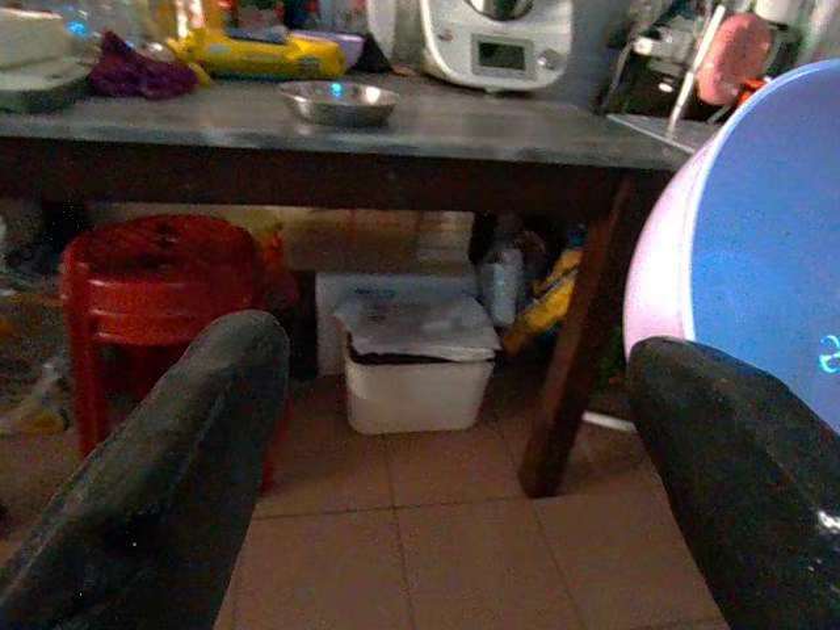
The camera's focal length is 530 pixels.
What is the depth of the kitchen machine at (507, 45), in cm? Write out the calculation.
True size ≈ 27.9 cm
Endpoints: (423, 45), (571, 45)
Size in the image = 571 − 423 = 148 px
Depth = focal length × true size / size in the image = 530 × 27.9 / 148 = 99.9 cm
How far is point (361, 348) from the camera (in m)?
1.026
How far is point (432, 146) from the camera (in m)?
0.622
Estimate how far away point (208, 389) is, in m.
0.071
